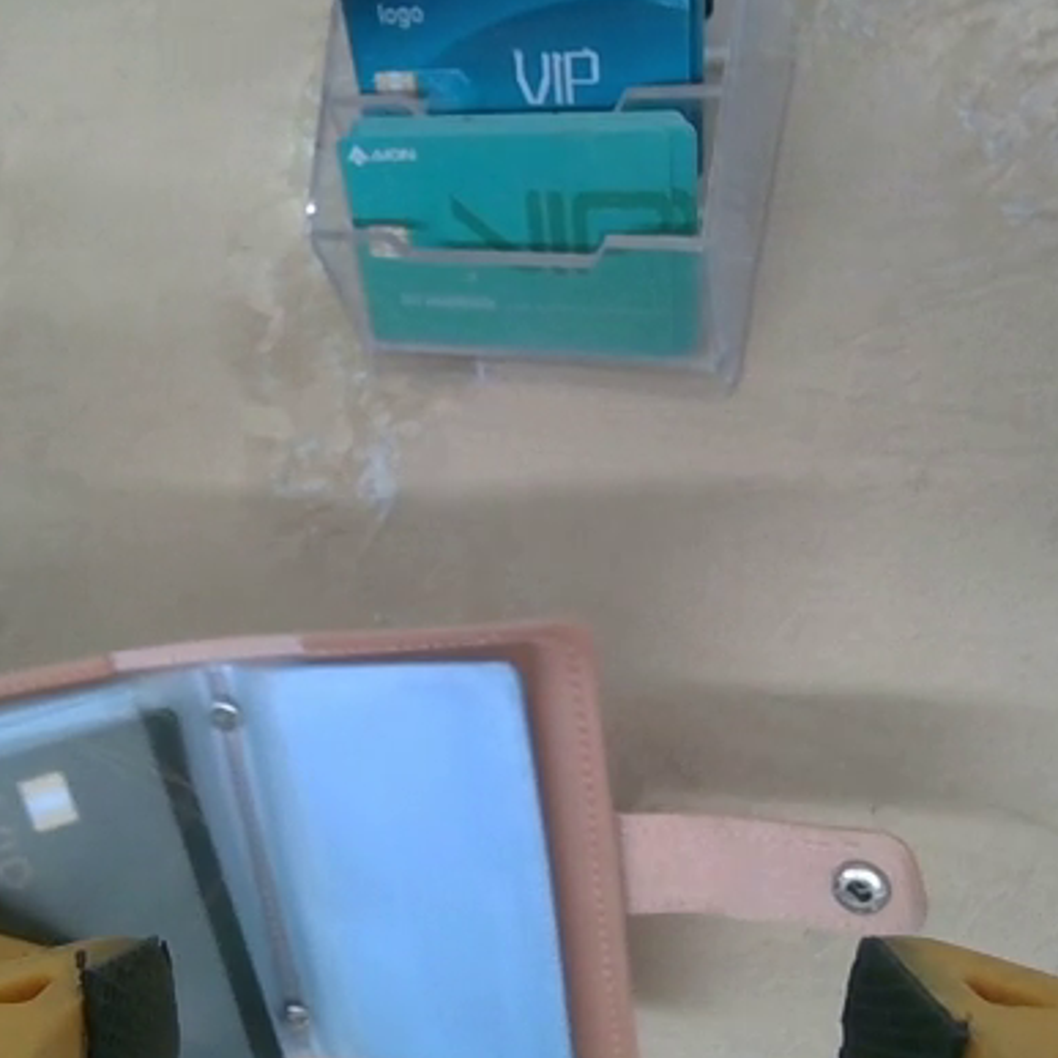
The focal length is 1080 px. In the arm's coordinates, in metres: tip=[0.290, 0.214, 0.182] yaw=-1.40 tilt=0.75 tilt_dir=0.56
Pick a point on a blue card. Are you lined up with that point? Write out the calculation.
Blue card: pixel (520, 20)
Going straight down, the gripper lands at: (724, 909)
Error right in the picture ~ -0.037 m
Error up in the picture ~ 0.199 m
Picture right, in the arm's axes = (cos(yaw), sin(yaw)) = (cos(-1.40), sin(-1.40)) = (0.170, -0.985)
Picture up, in the arm's axes = (-sin(yaw), cos(yaw)) = (0.985, 0.170)
Move = error right * picture right + error up * picture up = -0.037 * (0.170, -0.985) + 0.199 * (0.985, 0.170) = (0.190, 0.070) m
Goal = tip + move = (0.290, 0.214) + (0.190, 0.070) = (0.480, 0.284) m
Length of the move = sqrt(0.190**2 + 0.070**2) = 0.202 m
Lined up (within 0.02 m)? 0.202 >= 0.02, so no
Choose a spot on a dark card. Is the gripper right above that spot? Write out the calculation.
Dark card: pixel (69, 854)
Going straight down, the gripper lands at: (724, 909)
Error right in the picture ~ -0.123 m
Error up in the picture ~ 0.009 m
Picture right, in the arm's axes = (cos(yaw), sin(yaw)) = (cos(-1.40), sin(-1.40)) = (0.170, -0.985)
Picture up, in the arm's axes = (-sin(yaw), cos(yaw)) = (0.985, 0.170)
Move = error right * picture right + error up * picture up = -0.123 * (0.170, -0.985) + 0.009 * (0.985, 0.170) = (-0.012, 0.123) m
Goal = tip + move = (0.290, 0.214) + (-0.012, 0.123) = (0.278, 0.337) m
Length of the move = sqrt((-0.012)**2 + 0.123**2) = 0.124 m
Lined up (within 0.02 m)? 0.124 >= 0.02, so no
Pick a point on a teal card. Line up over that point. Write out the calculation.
Teal card: pixel (520, 198)
Going straight down, the gripper lands at: (724, 909)
Error right in the picture ~ -0.042 m
Error up in the picture ~ 0.163 m
Picture right, in the arm's axes = (cos(yaw), sin(yaw)) = (cos(-1.40), sin(-1.40)) = (0.170, -0.985)
Picture up, in the arm's axes = (-sin(yaw), cos(yaw)) = (0.985, 0.170)
Move = error right * picture right + error up * picture up = -0.042 * (0.170, -0.985) + 0.163 * (0.985, 0.170) = (0.153, 0.069) m
Goal = tip + move = (0.290, 0.214) + (0.153, 0.069) = (0.443, 0.283) m
Length of the move = sqrt(0.153**2 + 0.069**2) = 0.168 m
Lined up before the move (within 0.02 m)? 0.168 >= 0.02, so no
